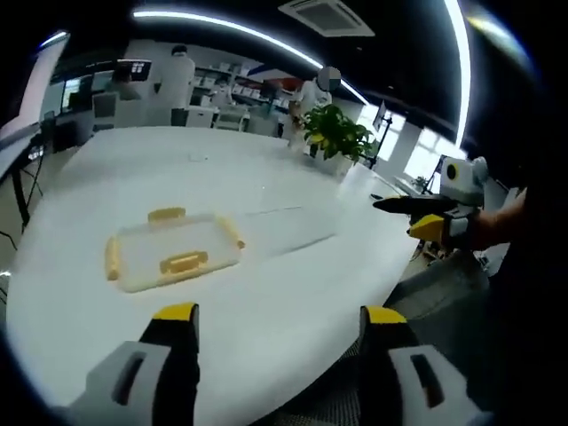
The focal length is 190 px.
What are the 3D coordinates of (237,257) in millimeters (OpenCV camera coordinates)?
(-64, 55, 260)

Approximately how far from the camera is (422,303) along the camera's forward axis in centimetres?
24.6

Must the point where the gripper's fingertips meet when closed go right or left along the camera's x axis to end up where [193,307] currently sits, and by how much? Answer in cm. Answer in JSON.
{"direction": "left", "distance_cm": 5.3}

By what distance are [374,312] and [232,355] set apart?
139 mm

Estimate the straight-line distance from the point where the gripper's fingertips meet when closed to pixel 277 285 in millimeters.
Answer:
126

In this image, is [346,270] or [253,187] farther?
[253,187]

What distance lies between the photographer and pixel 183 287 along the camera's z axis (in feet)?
0.624

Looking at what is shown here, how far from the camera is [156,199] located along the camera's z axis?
301mm

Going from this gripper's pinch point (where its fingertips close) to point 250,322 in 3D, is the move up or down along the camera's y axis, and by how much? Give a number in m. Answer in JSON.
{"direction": "down", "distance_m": 0.065}

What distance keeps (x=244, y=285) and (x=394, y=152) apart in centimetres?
607.1

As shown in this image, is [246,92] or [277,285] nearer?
[277,285]

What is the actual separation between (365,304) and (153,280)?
0.304 m

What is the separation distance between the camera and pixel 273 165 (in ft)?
2.276

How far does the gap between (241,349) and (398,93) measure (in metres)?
5.876

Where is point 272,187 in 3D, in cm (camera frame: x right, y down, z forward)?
(-2.9, -8.7, 51.0)

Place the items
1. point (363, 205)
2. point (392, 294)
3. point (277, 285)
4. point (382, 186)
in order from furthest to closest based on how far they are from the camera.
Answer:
point (382, 186) → point (363, 205) → point (392, 294) → point (277, 285)

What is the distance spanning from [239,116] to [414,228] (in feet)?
10.984

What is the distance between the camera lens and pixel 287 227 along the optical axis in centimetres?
36.9

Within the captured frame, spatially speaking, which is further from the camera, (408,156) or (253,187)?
(408,156)

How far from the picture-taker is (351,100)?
17.406 feet

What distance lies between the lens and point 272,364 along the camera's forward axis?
150mm

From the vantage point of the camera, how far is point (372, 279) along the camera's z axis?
31.6 cm

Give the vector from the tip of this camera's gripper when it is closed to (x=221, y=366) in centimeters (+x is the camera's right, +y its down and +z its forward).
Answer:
(-5.6, 8.9, 0.7)

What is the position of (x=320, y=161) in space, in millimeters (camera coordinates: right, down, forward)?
(193, -294, 900)

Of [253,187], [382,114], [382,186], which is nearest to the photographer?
[253,187]

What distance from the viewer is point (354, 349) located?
0.190m

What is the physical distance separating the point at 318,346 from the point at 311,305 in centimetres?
6.1
